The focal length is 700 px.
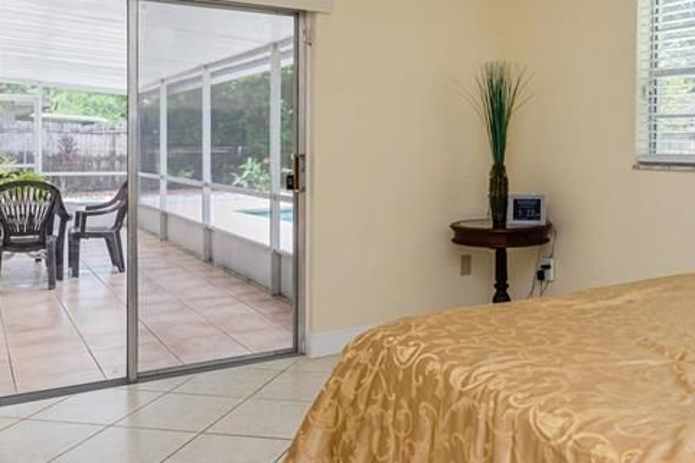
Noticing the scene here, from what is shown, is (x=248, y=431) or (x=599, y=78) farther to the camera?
(x=599, y=78)

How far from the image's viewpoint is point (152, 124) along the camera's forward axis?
3.63 m

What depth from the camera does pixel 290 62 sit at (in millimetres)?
3905

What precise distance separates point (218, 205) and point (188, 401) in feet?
3.40

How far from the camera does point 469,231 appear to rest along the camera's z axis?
3.84m

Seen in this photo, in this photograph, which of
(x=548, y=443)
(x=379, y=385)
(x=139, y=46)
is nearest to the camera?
(x=548, y=443)

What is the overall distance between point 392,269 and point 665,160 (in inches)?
66.1

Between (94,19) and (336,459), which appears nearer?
(336,459)

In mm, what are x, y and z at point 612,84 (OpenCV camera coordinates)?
(1420, -787, 3531)

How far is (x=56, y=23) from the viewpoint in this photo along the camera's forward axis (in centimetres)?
343

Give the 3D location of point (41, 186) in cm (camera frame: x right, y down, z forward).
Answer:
(-139, -23, 349)

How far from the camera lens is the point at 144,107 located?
11.8 ft

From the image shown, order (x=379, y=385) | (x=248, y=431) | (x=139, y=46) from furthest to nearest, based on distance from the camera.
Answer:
(x=139, y=46), (x=248, y=431), (x=379, y=385)

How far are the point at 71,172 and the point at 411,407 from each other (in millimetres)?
2542

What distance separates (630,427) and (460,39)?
11.4ft

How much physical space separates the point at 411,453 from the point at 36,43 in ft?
9.10

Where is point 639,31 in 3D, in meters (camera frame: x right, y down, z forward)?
(1.50, -1.03, 3.35)

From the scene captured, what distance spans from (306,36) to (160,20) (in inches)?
29.5

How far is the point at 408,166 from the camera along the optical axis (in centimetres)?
415

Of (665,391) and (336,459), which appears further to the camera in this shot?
(336,459)

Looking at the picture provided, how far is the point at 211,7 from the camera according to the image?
12.1 ft

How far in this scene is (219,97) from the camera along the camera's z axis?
3.78m

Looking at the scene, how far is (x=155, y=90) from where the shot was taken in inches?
142
